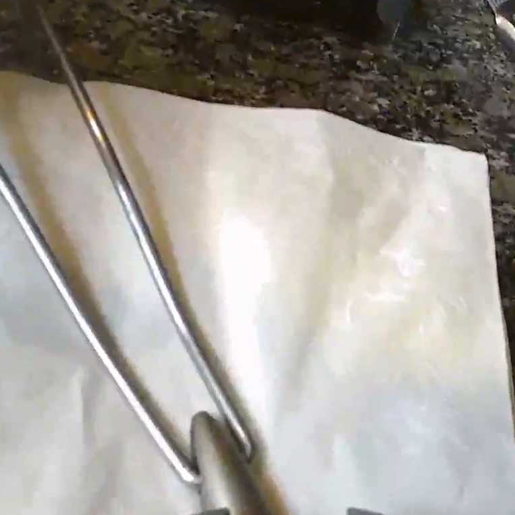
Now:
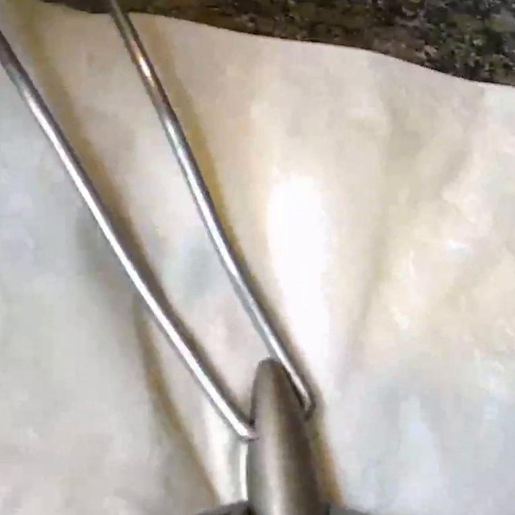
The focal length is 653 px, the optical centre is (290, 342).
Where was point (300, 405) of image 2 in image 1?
[240, 451]
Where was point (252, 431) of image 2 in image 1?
[196, 477]
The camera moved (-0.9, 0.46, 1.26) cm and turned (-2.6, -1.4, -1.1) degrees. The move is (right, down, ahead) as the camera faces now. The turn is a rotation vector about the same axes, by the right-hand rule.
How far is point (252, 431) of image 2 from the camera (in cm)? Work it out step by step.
Same point in image 1: (196, 477)
Lens distortion: small
Corrected for the turn = (196, 477) rotated by (2.6, 1.4, 1.1) degrees = (211, 444)
Parallax in x = 211 - 252 = -41 px
Pixels from centre = 211 - 290 = -79 px
Depth = (focal length × move right - pixels from centre × move ahead) / parallax = (653 × (-0.9) - (-79) × 1.26) / (-41) = (-587.7 - (-99.54)) / (-41) = -488.16 / (-41) = 11.9 cm
